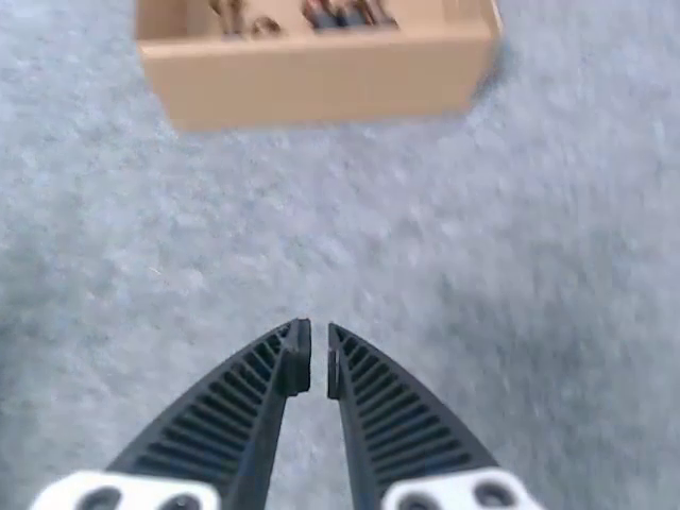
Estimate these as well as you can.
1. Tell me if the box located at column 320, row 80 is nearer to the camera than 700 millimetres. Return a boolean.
True
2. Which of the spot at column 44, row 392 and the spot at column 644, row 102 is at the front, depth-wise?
The spot at column 44, row 392
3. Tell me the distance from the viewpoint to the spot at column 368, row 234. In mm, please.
280 millimetres
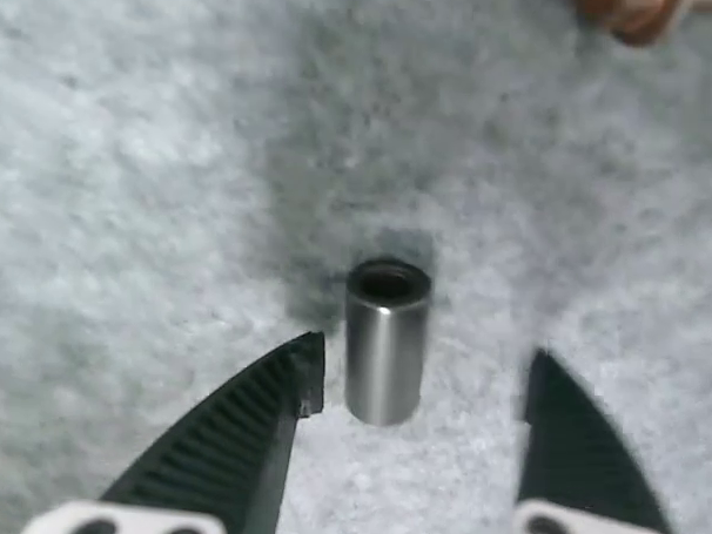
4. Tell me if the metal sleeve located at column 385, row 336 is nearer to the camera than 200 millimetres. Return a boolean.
True
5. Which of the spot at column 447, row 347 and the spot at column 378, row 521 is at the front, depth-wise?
The spot at column 447, row 347
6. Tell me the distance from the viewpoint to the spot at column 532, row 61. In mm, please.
95 millimetres
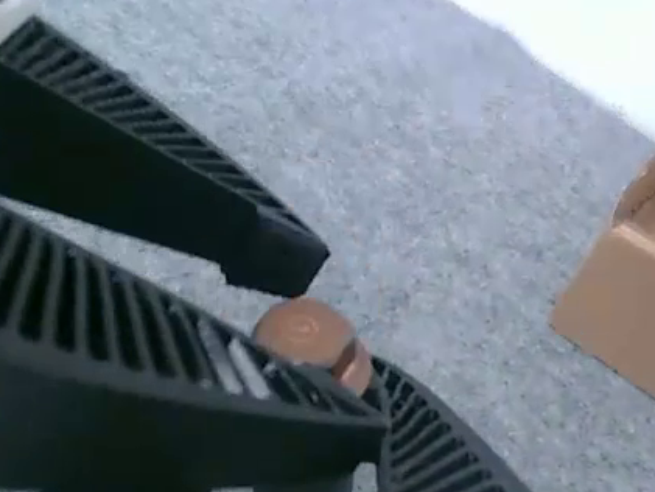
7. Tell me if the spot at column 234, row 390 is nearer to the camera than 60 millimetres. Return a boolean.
False
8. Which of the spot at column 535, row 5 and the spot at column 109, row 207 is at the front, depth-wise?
The spot at column 109, row 207
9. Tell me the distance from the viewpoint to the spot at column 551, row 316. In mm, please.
343 millimetres
